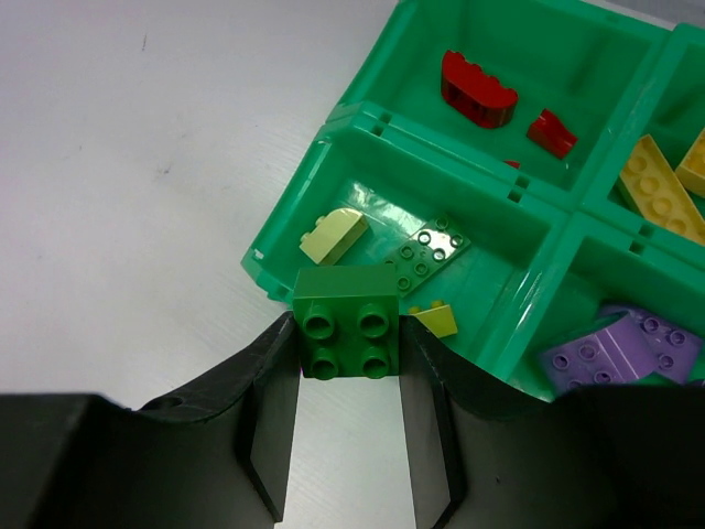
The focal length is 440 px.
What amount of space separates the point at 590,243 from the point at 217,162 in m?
0.288

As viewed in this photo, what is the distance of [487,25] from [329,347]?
0.879 ft

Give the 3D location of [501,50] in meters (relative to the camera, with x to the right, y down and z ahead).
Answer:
(0.110, -0.153, 0.309)

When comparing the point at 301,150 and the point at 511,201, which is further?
the point at 301,150

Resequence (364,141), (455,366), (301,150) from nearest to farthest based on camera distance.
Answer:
(455,366)
(364,141)
(301,150)

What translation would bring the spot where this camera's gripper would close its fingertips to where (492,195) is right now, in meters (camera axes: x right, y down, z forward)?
(0.081, -0.058, 0.094)

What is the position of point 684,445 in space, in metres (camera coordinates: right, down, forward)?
(0.025, 0.013, 0.032)

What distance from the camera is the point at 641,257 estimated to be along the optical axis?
0.718ft

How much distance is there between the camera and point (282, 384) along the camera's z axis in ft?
0.355

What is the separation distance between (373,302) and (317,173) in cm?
19.2

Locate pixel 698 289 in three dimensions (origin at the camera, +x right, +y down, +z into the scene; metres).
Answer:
(0.174, 0.013, 0.214)

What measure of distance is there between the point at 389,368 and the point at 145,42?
0.415 meters

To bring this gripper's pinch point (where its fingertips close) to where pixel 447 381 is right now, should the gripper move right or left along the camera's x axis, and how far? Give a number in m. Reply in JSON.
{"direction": "right", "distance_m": 0.020}

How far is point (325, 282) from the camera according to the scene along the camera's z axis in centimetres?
13.5

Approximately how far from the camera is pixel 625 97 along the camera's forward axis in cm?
23.8

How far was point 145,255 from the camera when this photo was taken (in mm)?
367

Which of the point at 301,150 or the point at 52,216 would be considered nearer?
the point at 301,150

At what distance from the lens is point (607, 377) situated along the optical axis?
238 mm

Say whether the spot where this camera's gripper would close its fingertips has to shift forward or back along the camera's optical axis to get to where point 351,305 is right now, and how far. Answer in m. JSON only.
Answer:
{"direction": "back", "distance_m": 0.020}

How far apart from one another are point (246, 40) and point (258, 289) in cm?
22.5

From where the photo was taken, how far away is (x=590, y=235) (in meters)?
0.224

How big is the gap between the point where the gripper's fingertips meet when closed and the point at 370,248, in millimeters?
183

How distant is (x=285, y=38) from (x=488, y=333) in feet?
0.990

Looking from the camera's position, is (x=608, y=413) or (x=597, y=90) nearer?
(x=608, y=413)

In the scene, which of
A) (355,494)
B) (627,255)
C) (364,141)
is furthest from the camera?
(355,494)

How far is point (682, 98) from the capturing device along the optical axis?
26.7 centimetres

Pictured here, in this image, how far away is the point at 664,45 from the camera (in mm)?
235
